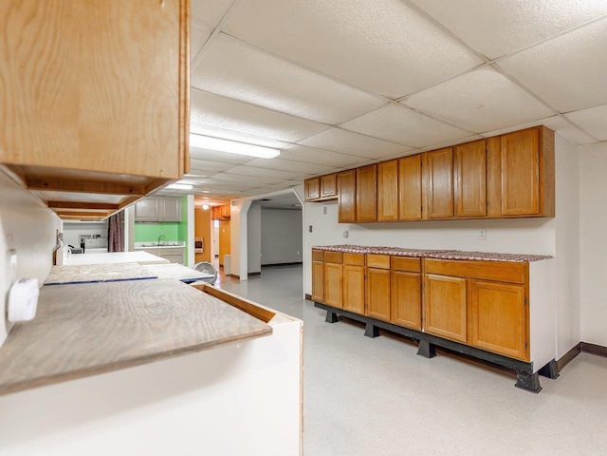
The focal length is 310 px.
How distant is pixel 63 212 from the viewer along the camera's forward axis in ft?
7.78

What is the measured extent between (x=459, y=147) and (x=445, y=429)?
104 inches

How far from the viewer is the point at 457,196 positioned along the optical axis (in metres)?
3.38

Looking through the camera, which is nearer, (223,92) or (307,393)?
(223,92)

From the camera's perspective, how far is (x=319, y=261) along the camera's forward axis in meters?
4.92

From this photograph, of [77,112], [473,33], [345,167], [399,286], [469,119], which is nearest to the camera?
[77,112]

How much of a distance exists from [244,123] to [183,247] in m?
5.49

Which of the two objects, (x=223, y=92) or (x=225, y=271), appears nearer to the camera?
(x=223, y=92)

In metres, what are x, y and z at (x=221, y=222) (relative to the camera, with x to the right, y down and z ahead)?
(-2.84, -0.18, 10.83)

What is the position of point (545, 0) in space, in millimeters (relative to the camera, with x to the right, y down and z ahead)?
(1009, -946, 1304)

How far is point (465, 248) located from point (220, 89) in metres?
3.15

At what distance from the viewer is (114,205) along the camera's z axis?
1.86m

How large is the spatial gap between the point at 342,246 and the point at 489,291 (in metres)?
2.34

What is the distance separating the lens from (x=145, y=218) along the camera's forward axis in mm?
7227

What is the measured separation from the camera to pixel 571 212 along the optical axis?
3.24 meters

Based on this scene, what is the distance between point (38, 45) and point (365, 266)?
3.81 m

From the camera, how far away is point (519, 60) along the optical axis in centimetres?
174

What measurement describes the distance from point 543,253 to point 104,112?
12.0 feet

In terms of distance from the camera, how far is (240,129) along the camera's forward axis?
9.50 ft

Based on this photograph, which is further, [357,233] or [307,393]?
[357,233]

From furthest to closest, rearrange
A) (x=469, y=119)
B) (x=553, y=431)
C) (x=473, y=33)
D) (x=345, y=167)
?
(x=345, y=167) > (x=469, y=119) > (x=553, y=431) > (x=473, y=33)

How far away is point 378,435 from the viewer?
2047 mm

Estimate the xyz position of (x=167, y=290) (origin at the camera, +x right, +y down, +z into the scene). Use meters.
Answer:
(-0.60, 0.28, 1.39)
